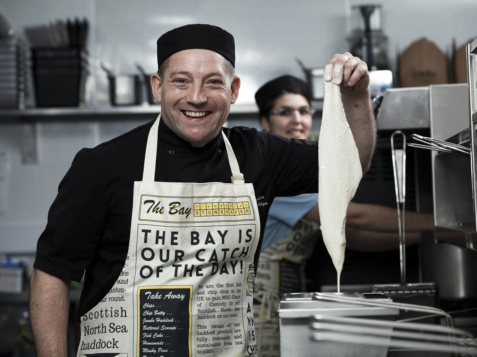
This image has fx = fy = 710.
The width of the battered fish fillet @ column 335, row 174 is 0.1m.
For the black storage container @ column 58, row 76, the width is 0.2m.
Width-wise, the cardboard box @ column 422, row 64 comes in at 0.2m.
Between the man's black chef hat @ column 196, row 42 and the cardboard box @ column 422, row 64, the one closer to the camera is the man's black chef hat.
